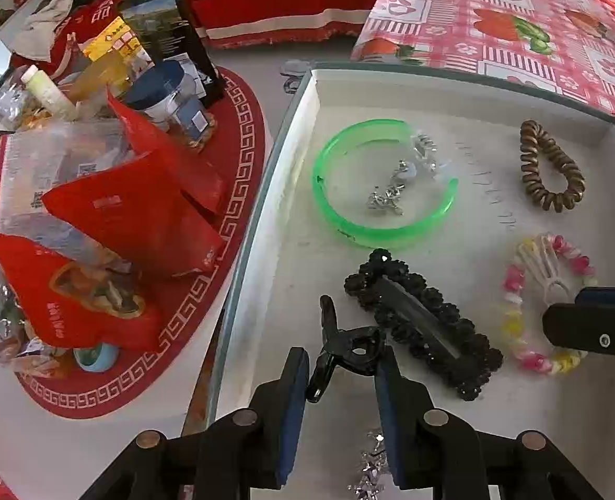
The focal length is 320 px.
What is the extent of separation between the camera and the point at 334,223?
15.4cm

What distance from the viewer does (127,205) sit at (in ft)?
0.88

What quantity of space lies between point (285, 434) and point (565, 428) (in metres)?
0.14

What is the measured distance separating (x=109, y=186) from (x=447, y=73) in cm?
28.1

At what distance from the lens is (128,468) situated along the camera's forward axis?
0.180 feet

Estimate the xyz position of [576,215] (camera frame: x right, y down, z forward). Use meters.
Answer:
(0.151, -0.023, 0.136)

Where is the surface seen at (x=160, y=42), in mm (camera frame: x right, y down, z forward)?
(-246, -337, 402)

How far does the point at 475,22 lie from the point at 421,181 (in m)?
0.23

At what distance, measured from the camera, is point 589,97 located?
0.564ft

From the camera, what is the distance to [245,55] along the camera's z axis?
1107mm

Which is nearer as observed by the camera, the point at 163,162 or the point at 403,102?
the point at 403,102

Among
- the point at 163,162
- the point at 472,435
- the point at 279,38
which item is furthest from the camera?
the point at 279,38

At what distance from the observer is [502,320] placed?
5.01 inches

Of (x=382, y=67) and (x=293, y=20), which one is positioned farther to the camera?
(x=293, y=20)

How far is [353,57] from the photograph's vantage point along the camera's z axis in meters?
0.23

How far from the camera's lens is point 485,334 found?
127 mm

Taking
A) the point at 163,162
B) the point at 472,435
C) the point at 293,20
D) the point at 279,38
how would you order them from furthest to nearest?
the point at 279,38, the point at 293,20, the point at 163,162, the point at 472,435

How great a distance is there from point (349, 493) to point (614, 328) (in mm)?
129

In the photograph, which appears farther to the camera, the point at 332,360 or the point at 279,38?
the point at 279,38

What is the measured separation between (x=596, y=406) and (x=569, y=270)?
0.244 feet

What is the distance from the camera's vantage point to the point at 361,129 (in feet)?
0.56

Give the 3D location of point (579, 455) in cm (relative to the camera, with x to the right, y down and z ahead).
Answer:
(13.1, 10.0, 9.0)

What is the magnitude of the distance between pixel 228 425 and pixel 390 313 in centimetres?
8.6
